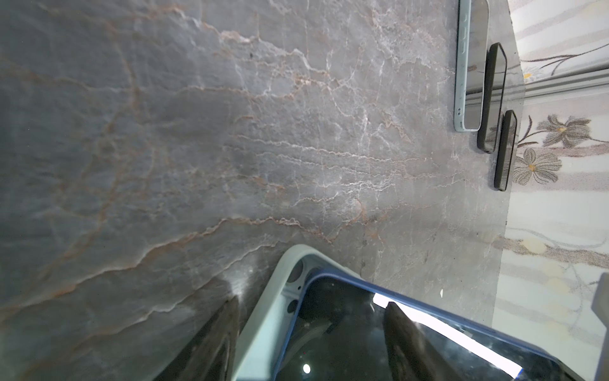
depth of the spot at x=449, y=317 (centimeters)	11.5
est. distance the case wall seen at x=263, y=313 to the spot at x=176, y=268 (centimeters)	4.6
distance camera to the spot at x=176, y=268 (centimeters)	8.5
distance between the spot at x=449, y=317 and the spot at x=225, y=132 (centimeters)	14.5
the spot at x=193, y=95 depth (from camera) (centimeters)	8.4
